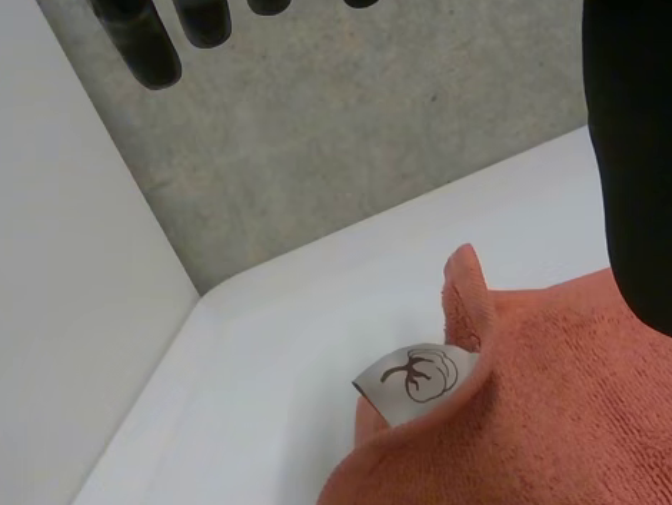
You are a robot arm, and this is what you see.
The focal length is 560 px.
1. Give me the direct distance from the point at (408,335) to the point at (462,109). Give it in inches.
14.1 inches.
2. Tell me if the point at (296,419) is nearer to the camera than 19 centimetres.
No.
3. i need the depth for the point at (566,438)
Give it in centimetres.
21.7 centimetres.
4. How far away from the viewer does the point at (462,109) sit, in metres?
0.639 metres.
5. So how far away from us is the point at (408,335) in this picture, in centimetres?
37.6 centimetres.
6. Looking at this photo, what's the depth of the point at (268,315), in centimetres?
52.9 centimetres.
